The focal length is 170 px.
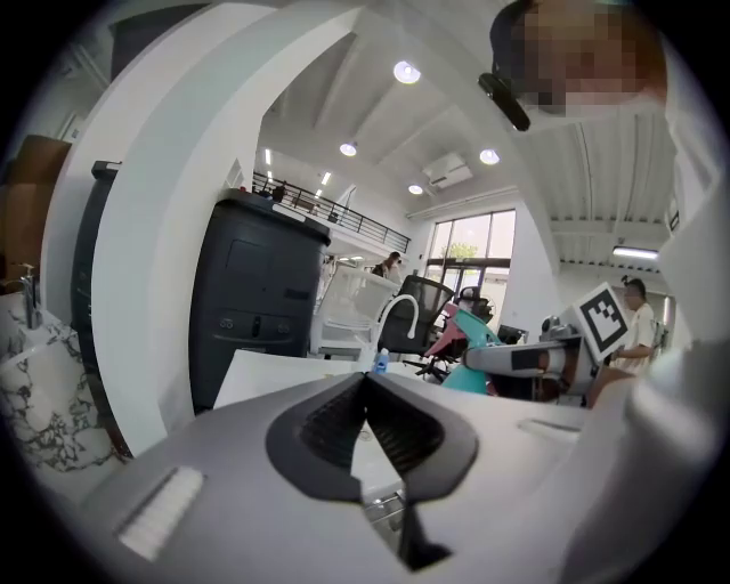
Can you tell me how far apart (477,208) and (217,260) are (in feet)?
21.51

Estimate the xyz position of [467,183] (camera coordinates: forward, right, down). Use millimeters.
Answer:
(4725, 3315, -3618)

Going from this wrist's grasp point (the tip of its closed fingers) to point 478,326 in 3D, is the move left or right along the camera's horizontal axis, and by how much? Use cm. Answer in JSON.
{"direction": "right", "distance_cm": 12.7}

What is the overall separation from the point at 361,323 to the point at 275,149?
6.16m

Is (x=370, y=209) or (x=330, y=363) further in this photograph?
(x=370, y=209)

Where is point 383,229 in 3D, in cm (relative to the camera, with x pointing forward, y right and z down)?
(660.6, 63.3, -244.1)

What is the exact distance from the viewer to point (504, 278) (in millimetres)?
4124

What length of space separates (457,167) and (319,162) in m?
4.32

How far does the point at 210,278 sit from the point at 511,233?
6.17 meters

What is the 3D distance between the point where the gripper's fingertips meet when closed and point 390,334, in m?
1.15

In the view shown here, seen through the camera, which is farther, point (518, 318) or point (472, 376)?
point (518, 318)

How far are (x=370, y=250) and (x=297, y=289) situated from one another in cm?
585.3

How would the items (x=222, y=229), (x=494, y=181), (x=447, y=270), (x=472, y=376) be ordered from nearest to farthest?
(x=472, y=376) → (x=222, y=229) → (x=494, y=181) → (x=447, y=270)

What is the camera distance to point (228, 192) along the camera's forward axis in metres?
0.44

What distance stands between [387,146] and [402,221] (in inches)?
122.25

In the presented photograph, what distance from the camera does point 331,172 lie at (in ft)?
16.52

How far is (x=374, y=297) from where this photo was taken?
1086 millimetres

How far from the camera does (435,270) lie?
20.870 feet

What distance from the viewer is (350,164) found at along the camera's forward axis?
5110 mm

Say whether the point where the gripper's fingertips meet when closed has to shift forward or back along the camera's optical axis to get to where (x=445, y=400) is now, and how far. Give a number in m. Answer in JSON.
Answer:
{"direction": "back", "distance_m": 0.047}

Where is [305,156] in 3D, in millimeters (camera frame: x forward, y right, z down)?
(4507, -2014, -4314)

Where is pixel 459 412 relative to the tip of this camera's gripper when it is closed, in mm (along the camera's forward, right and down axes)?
(-56, 28, -6)

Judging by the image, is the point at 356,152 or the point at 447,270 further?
the point at 447,270

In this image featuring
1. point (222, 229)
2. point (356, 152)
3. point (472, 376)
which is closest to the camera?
point (472, 376)

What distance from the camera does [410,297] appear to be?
2.174 feet

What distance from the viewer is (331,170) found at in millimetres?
4998

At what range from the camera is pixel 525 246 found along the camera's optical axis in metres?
3.54
